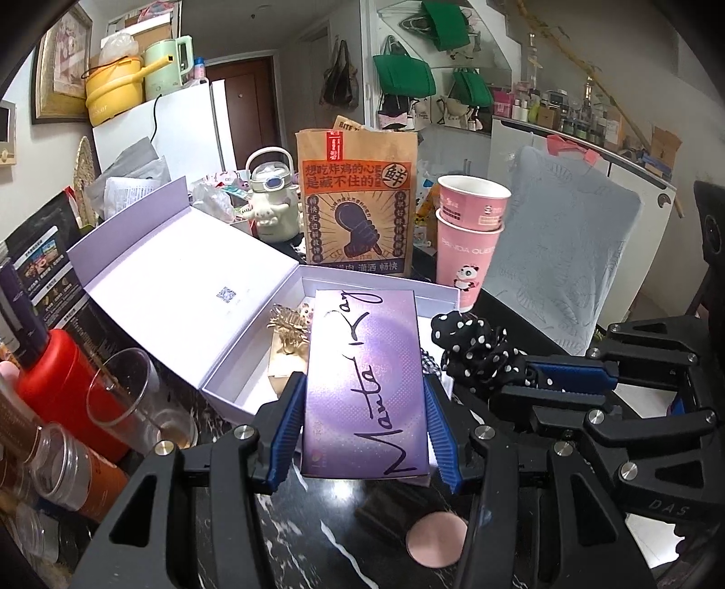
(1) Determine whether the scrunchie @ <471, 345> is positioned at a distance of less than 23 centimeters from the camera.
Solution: Yes.
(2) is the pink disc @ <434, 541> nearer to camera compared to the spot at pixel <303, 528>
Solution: Yes.
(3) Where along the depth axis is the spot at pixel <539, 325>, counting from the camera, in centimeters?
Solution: The spot at pixel <539, 325> sits about 69.2 centimeters away.
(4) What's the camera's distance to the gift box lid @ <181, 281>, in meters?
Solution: The gift box lid @ <181, 281> sits about 0.284 meters away.
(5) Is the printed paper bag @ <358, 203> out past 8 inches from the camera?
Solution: Yes.
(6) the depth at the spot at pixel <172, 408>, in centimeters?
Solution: Estimated at 20.3 centimeters.
